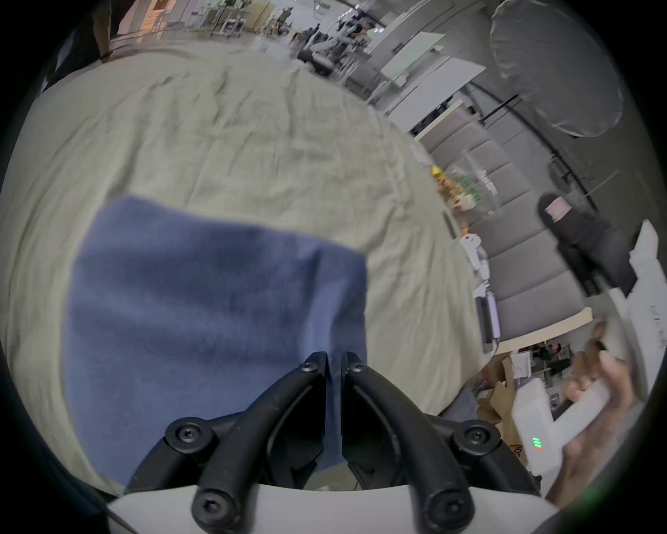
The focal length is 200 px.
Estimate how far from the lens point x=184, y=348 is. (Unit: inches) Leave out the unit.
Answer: 3.8
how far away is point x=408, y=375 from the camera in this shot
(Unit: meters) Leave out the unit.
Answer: 0.216
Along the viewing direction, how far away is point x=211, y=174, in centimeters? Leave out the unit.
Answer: 16.2
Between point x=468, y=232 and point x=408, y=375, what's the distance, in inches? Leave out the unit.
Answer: 25.5
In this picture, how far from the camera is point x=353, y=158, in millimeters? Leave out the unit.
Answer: 343
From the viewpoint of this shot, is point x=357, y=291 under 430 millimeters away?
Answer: Yep.
